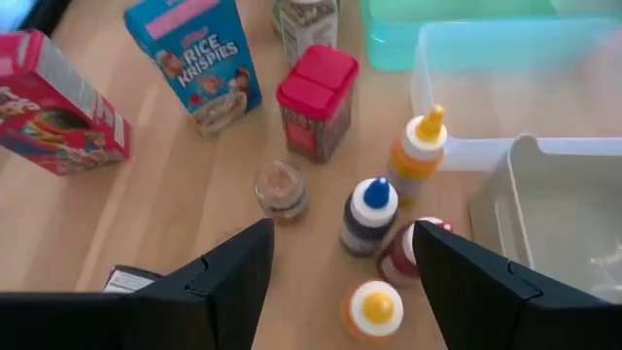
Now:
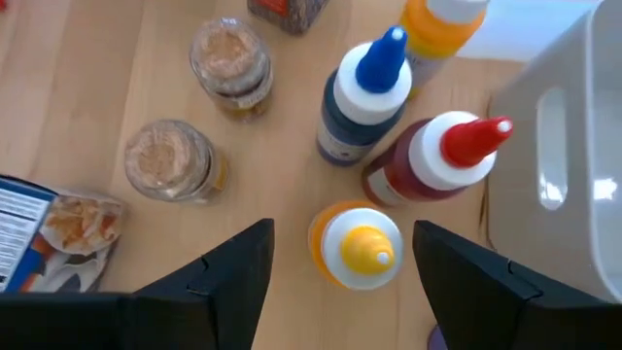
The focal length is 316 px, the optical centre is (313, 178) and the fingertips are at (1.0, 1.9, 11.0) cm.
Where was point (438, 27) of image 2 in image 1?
[414, 162]
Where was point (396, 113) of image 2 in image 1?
[392, 218]
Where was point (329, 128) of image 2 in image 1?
[349, 230]
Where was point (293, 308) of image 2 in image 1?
out of view
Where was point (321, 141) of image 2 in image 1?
[343, 238]
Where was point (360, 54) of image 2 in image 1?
[364, 187]
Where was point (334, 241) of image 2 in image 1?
[357, 301]
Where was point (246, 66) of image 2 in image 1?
[291, 191]
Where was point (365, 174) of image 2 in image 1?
[379, 261]
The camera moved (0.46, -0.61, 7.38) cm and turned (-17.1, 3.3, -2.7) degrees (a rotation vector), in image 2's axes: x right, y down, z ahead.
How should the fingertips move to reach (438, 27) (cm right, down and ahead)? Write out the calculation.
In image 1: (414, 162)
Lens distortion: small
With the camera's turn undone = (414, 162) rotated by (17.1, -3.3, 2.7) degrees = (402, 69)
Disparity in y = 69 - 27 = 42 px
Pixels from centre = 69 - 178 = -109 px
Depth = (focal length * move down - pixels from centre * move ahead) / disparity = (316 * (-0.61) - (-109) * 7.38) / 42 = (-192.76 - (-804.42)) / 42 = 611.66 / 42 = 14.6 cm
Right of the camera = (x - centre x) * depth / focal length = (438 - 313) * 14.6 / 316 = 5.8 cm
Down from the camera = (y - centre y) * depth / focal length = (27 - 178) * 14.6 / 316 = -7.0 cm
Offset = (right, down, depth) - fingertips = (5.8, -7.0, 14.6) - (1.0, 1.9, 11.0) = (4.8, -8.9, 3.6) cm
Between the fingers? no
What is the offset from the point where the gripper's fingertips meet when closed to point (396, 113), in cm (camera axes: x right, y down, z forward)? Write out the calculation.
In image 1: (392, 218)
Lens distortion: small
With the camera's turn undone = (392, 218) rotated by (17.1, -3.3, 2.7) degrees = (373, 126)
Disparity in x = 373 - 396 = -23 px
Pixels from centre = 373 - 313 = 60 px
Depth = (focal length * move right - pixels from centre * move ahead) / disparity = (316 * 0.46 - 60 * 7.38) / (-23) = (145.36 - 442.8) / (-23) = -297.44 / (-23) = 12.9 cm
Right of the camera = (x - centre x) * depth / focal length = (396 - 313) * 12.9 / 316 = 3.4 cm
Down from the camera = (y - centre y) * depth / focal length = (113 - 178) * 12.9 / 316 = -2.7 cm
Offset = (right, down, depth) - fingertips = (3.4, -2.7, 12.9) - (1.0, 1.9, 11.0) = (2.4, -4.6, 1.9) cm
Between the fingers? no
